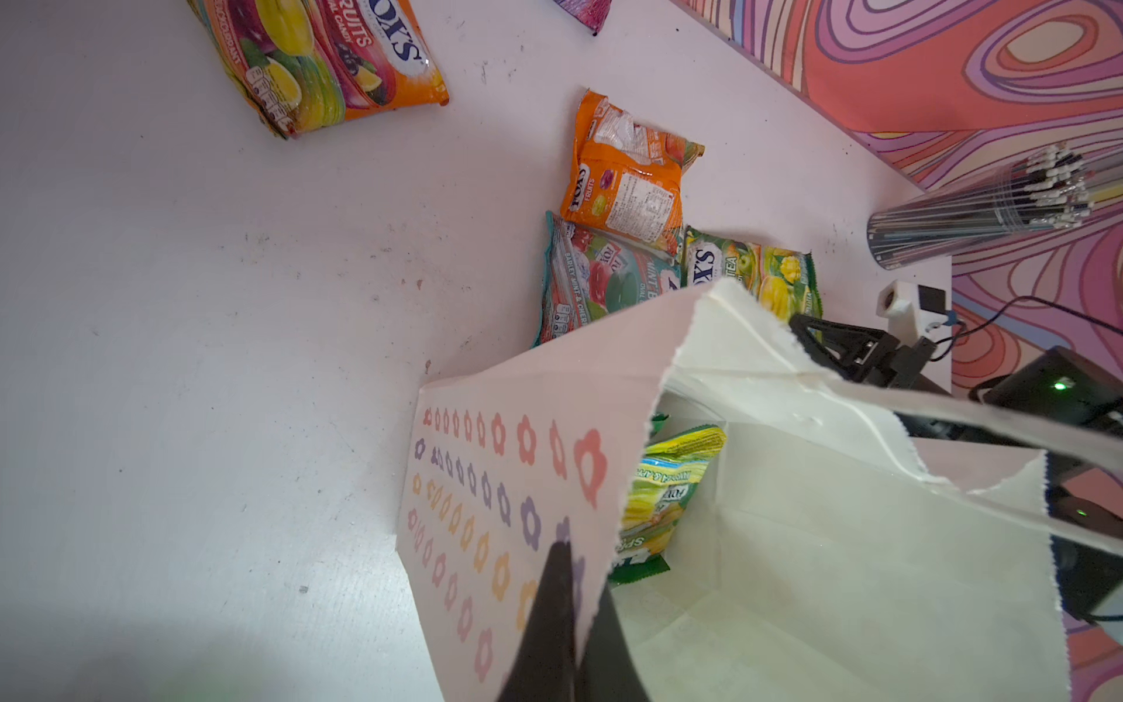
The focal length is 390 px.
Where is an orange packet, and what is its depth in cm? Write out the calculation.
Pixel: (629, 167)
Opposite edges: (610, 232), (647, 126)
Apparent size = sqrt((647 - 610)**2 + (232 - 126)**2) = 112 px
True size ~ 11.3 cm
Depth = focal length * true size / apparent size = 390 * 11.3 / 112 = 39.3 cm
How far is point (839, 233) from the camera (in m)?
0.554
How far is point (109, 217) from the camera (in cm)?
25.2
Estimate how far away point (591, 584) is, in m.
0.071
